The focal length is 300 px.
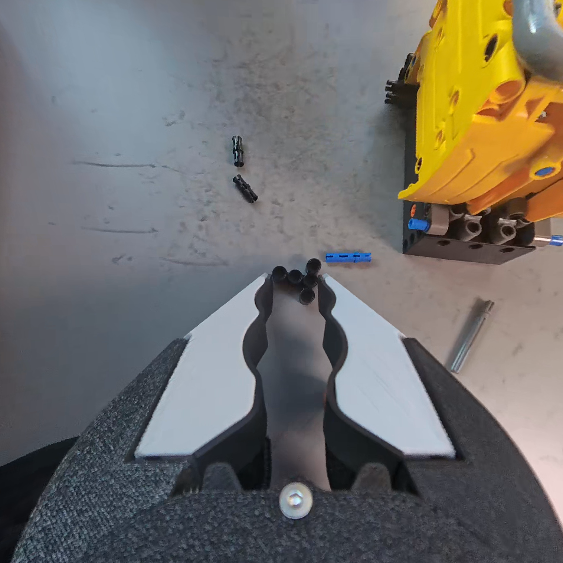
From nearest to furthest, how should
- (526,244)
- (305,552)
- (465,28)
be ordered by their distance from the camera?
(305,552) < (465,28) < (526,244)

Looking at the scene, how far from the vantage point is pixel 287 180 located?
172mm

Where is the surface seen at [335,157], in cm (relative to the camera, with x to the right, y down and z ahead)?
(3.2, -7.0, 17.6)

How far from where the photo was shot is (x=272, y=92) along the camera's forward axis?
186 millimetres

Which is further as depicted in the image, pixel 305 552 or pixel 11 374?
pixel 11 374

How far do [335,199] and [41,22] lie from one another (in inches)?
7.71

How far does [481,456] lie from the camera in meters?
0.057

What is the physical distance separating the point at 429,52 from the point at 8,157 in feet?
0.696

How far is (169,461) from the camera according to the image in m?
0.060

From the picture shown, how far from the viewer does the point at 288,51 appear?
0.633 feet

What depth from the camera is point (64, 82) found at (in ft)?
0.604

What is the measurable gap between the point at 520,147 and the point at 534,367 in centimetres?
12.3

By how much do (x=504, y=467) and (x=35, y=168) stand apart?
229 mm

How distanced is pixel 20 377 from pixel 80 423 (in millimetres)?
36

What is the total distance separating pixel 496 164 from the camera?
95mm

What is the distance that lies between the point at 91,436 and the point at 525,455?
18.8cm

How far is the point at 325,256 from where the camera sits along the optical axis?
0.162m

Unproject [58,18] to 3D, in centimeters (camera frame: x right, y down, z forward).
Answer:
(-12.6, -14.8, 19.4)

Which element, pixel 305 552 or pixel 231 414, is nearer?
pixel 305 552

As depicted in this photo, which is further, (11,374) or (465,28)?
(11,374)

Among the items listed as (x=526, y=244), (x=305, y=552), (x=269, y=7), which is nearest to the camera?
(x=305, y=552)

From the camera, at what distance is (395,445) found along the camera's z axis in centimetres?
6.0

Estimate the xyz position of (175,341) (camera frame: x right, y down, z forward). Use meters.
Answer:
(-0.032, 0.019, 0.094)
